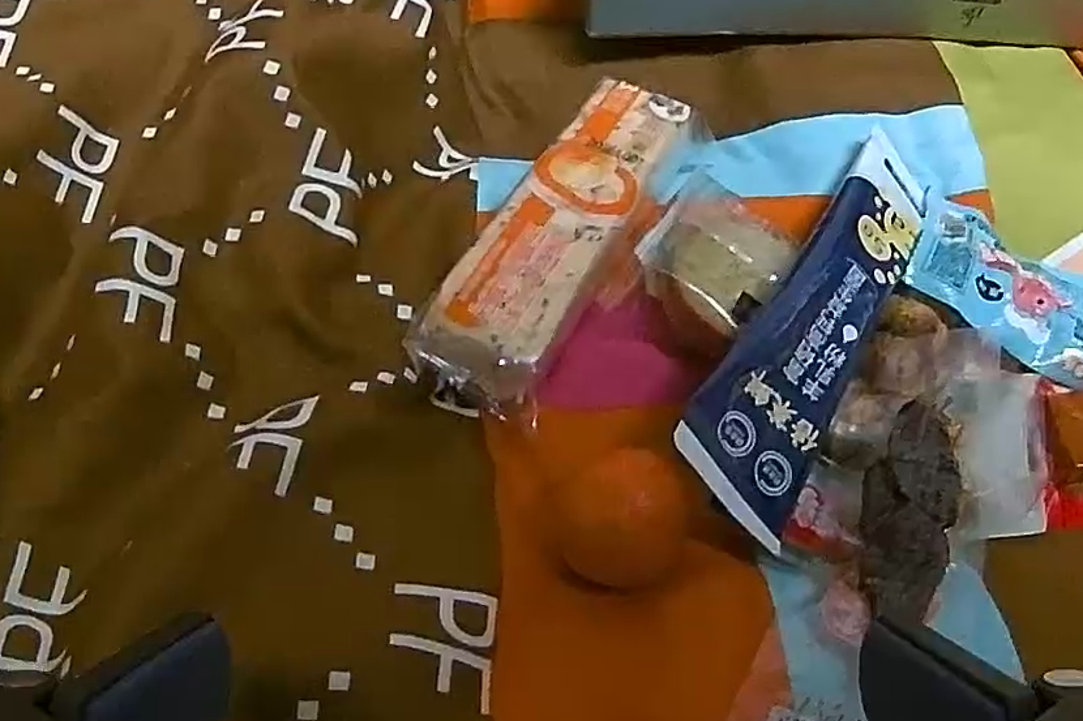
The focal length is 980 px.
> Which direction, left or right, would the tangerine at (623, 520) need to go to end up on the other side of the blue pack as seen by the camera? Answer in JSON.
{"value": "right"}
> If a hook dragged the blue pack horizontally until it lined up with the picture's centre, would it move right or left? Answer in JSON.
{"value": "left"}
